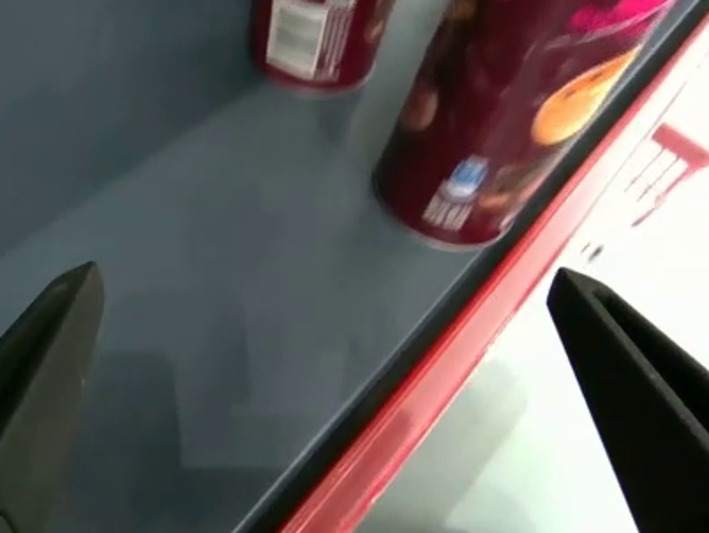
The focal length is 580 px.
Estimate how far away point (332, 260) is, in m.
0.24
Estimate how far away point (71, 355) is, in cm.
10.6
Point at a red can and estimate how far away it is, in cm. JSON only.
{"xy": [537, 43], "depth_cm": 17.6}
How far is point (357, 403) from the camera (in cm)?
20.9
